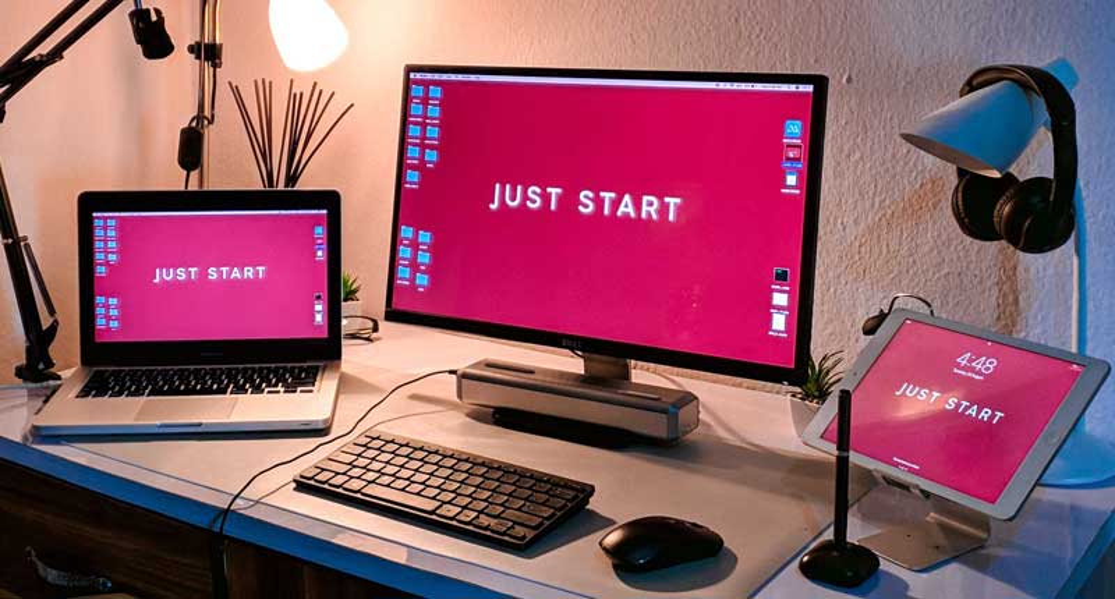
width check, the laptop vs 10 centimetres: is it wider

Yes.

Check which is bigger: the computer monitor or the laptop keyboard at (x=202, y=380).

computer monitor

Compute the real length of the wireless keyboard at (x=448, y=489). Use centimetres. Leave out the unit.

28

